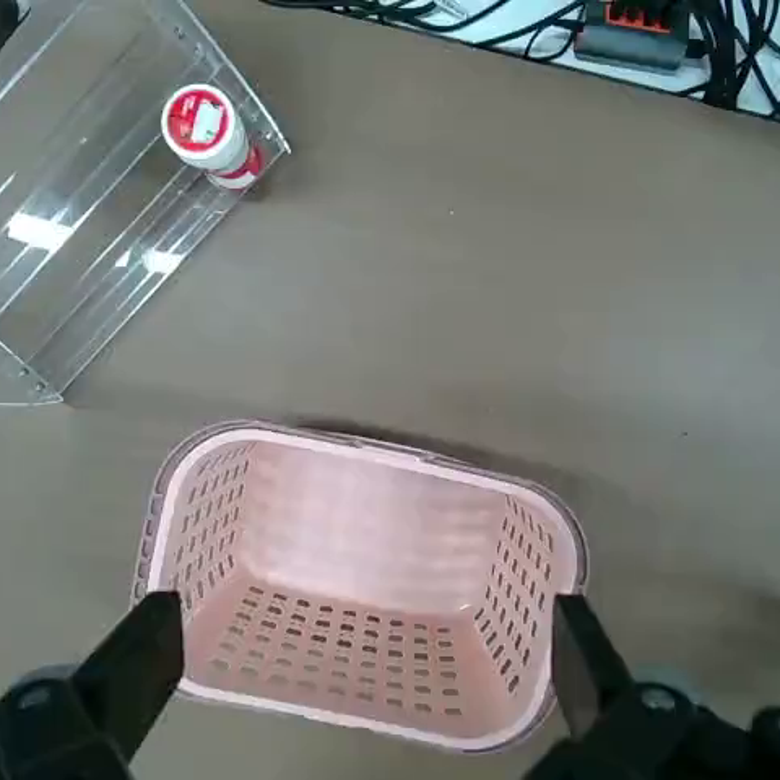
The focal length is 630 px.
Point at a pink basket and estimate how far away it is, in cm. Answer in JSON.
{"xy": [366, 584], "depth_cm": 60.1}
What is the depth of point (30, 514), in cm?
59.6
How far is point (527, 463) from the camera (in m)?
0.599
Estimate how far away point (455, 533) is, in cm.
59.8
